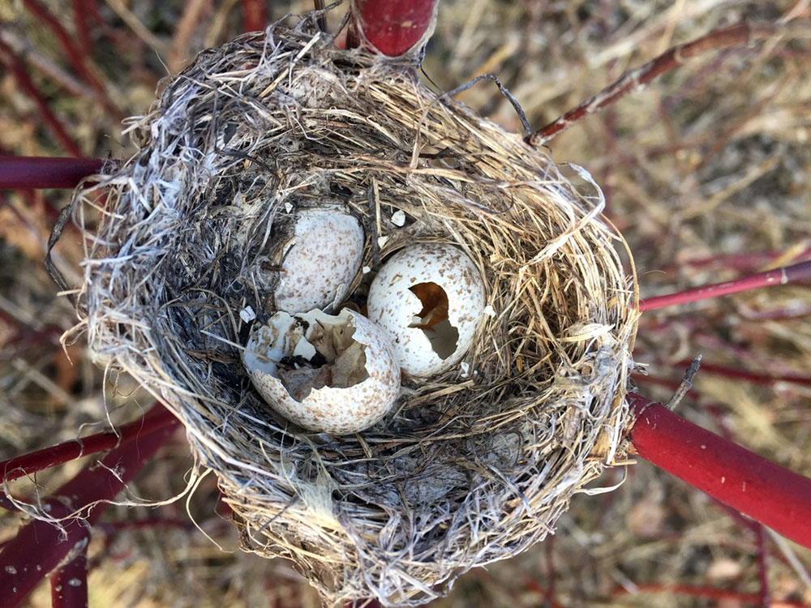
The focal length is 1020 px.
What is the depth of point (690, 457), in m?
0.094
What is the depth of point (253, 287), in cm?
12.7
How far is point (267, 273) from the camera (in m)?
0.128
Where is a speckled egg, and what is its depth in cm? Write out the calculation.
Pixel: (323, 370)
Opposite edges: (246, 348), (398, 390)
Apparent span = sqrt((398 - 246)^2 + (390 - 348)^2) = 158 px
Actual span: about 1.9 cm
Depth = focal length * actual span / apparent span = 1020 * 1.9 / 158 = 12.3 cm
